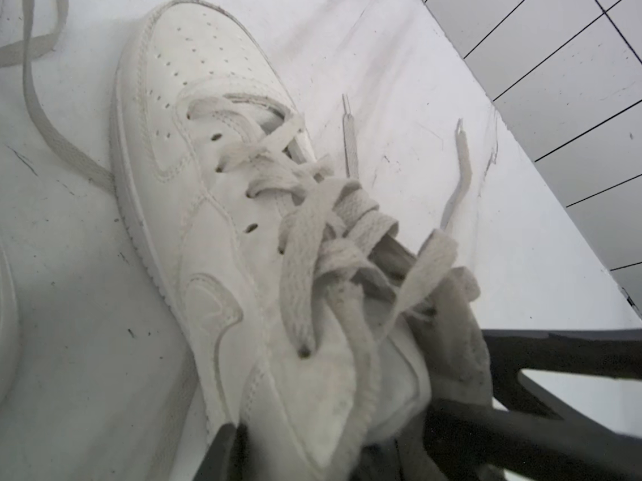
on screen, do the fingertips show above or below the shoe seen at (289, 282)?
Below.
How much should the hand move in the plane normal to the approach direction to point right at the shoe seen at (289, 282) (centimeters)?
0.1 cm right; 3.8 cm up.
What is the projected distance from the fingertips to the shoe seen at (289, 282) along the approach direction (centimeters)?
0.9 cm.
